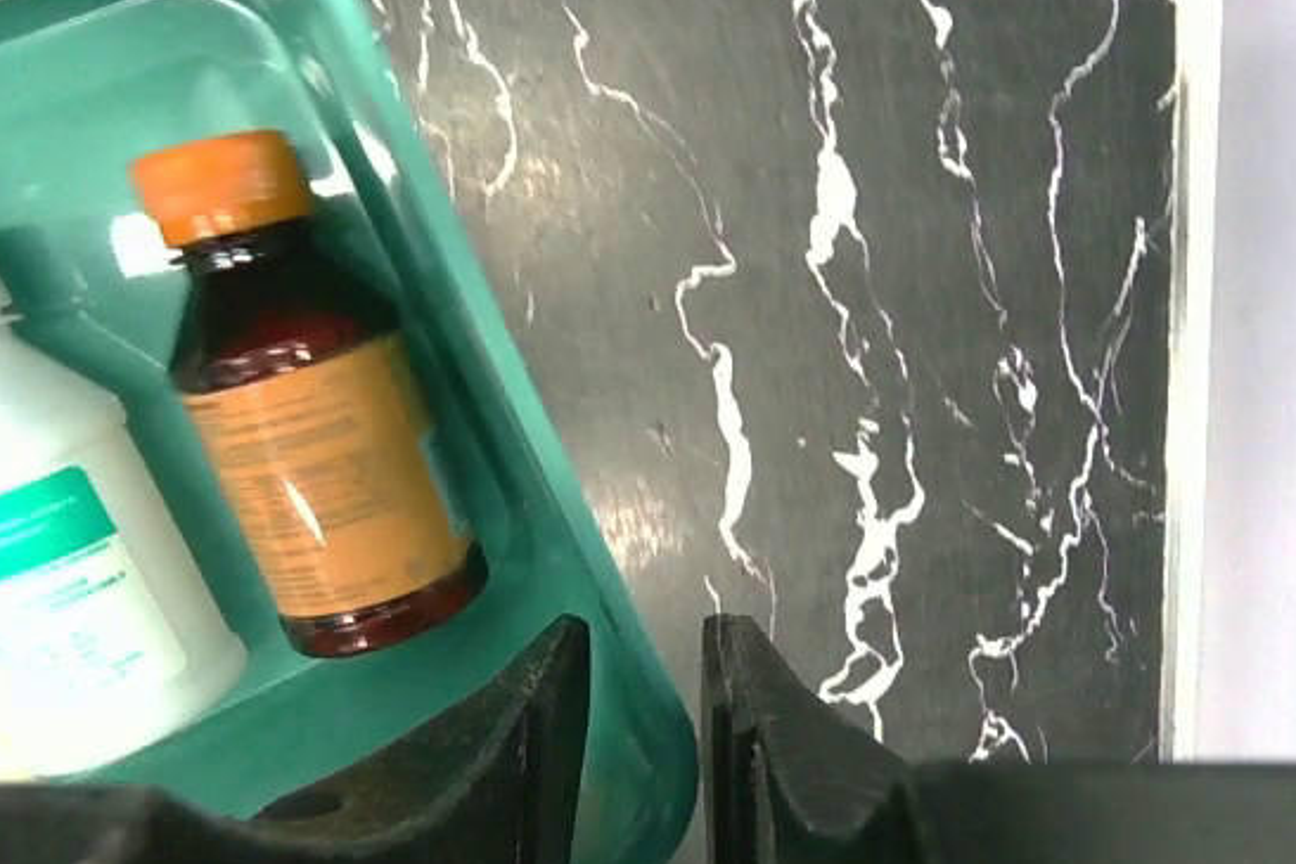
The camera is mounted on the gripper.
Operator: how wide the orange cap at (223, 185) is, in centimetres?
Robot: 1.6 centimetres
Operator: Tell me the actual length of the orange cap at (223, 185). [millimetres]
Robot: 26 millimetres
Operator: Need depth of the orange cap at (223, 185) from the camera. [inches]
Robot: 6.1 inches
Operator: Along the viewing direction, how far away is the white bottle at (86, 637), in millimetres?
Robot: 169 millimetres
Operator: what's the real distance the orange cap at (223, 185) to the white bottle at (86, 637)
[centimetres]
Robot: 8.5 centimetres
